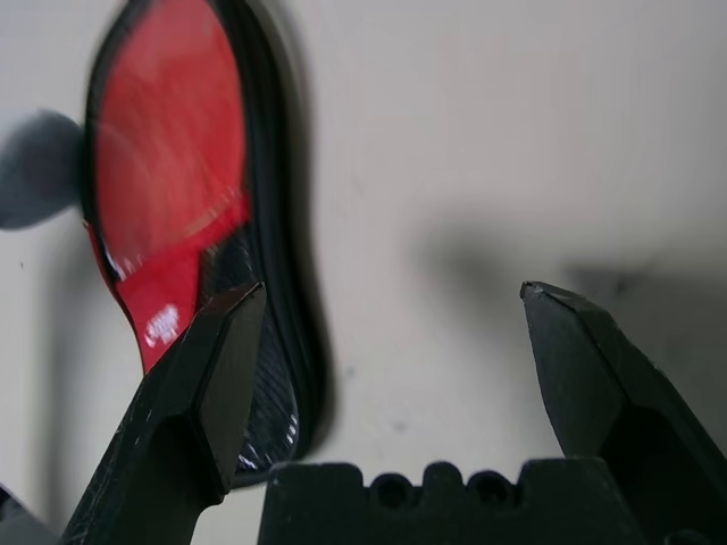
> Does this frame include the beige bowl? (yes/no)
no
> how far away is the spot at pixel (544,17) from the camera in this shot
0.130 meters
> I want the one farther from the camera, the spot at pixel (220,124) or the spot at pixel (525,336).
the spot at pixel (220,124)
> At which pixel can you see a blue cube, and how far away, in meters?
not found
